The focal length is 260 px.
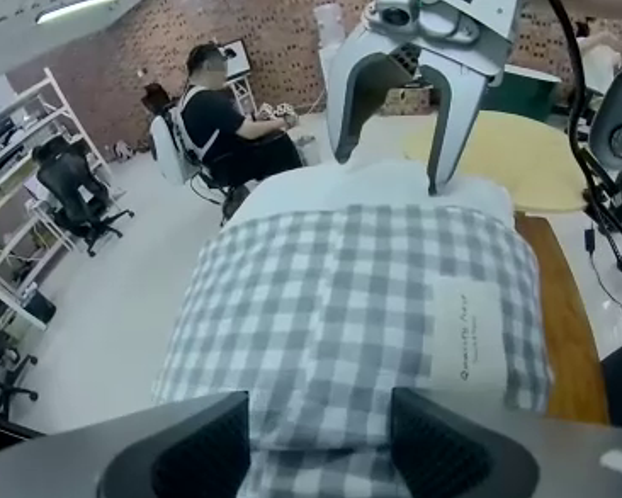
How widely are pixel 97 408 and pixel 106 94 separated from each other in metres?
5.26

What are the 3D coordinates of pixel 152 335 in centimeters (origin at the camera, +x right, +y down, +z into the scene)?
(-90.4, 47.9, 127.8)

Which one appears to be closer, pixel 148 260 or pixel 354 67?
pixel 354 67

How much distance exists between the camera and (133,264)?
1794mm

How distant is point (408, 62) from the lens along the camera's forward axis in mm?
174

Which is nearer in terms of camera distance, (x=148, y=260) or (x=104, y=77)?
(x=148, y=260)

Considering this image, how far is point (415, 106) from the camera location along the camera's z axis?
2.53 m

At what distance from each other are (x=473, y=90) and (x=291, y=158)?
1.57 m

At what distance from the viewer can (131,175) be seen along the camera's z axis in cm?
341.5

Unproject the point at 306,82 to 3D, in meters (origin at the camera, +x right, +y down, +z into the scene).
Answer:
(-0.058, -2.170, 3.070)

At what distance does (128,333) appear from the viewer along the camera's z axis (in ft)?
4.32

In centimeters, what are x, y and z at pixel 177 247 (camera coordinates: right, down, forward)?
(-99.6, -2.3, 181.0)

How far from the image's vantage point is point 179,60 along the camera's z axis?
3141 mm

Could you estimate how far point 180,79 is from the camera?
3350 mm

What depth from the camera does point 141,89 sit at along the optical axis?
139.55 inches

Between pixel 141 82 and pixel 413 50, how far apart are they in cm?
510.7

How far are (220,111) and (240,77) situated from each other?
2.49m

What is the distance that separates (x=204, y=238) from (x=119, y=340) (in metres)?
0.89

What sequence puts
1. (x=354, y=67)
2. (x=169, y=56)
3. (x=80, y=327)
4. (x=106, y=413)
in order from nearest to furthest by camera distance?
(x=354, y=67), (x=106, y=413), (x=80, y=327), (x=169, y=56)

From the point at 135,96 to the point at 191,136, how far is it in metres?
3.92

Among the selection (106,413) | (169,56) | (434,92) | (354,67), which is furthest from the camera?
(169,56)

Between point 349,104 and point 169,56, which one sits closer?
point 349,104

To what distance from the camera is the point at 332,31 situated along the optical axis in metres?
2.30
